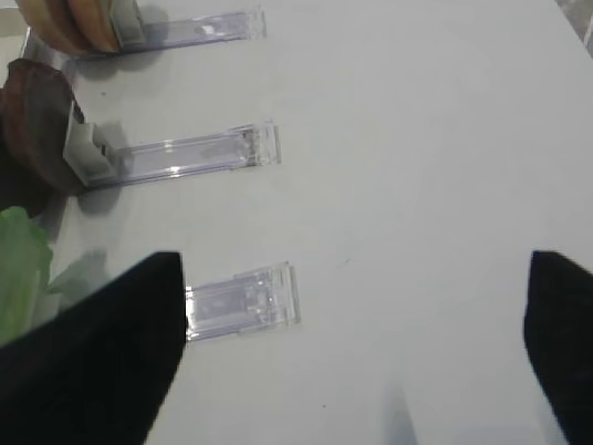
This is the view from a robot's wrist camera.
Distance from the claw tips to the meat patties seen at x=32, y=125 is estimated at 29 centimetres.
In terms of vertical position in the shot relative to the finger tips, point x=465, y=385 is further down.
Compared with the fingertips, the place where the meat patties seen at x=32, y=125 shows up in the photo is higher.
